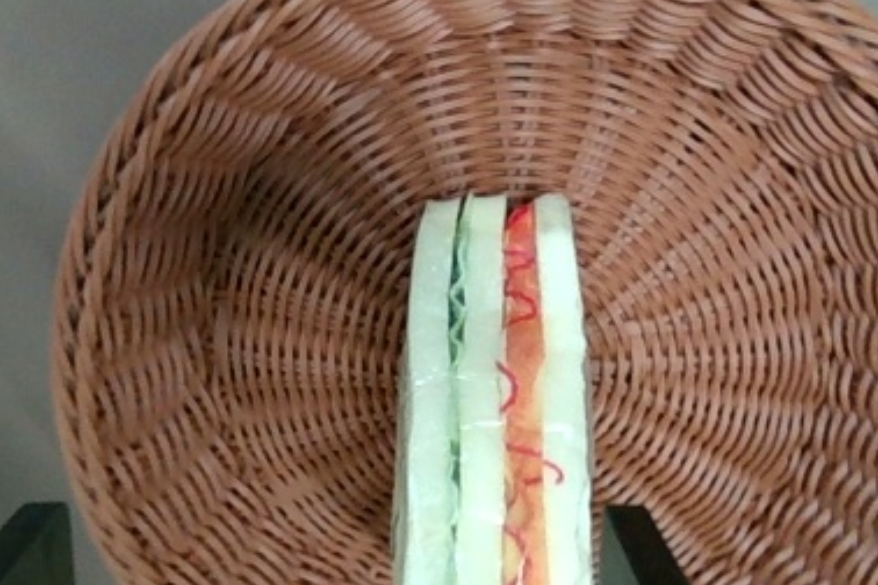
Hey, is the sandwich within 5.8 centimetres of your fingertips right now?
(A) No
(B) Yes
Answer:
A
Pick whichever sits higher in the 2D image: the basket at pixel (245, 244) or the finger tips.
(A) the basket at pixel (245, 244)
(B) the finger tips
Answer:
A
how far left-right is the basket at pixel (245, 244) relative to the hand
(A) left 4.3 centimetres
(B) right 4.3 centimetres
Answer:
A
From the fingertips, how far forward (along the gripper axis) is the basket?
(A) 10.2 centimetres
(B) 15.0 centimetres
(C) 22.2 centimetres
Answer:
B
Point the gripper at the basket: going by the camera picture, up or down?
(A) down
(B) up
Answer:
B
